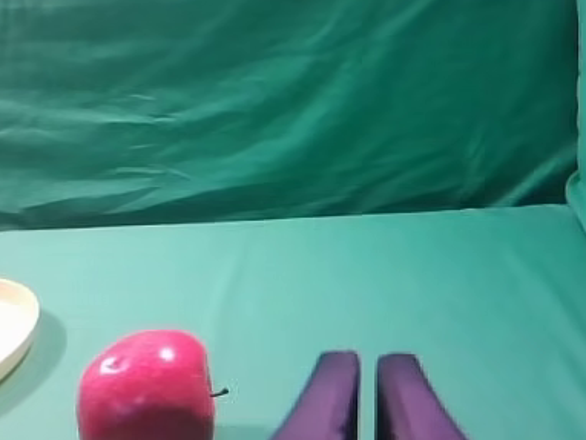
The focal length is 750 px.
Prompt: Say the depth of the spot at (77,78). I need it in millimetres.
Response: 742 millimetres

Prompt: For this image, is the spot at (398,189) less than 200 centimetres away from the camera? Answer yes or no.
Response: yes

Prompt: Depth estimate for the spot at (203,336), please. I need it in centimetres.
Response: 56.9 centimetres

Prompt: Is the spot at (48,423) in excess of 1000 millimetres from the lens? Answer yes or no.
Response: no

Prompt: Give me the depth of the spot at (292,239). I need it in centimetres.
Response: 69.5 centimetres

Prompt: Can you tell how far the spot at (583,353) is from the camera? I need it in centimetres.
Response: 49.9 centimetres

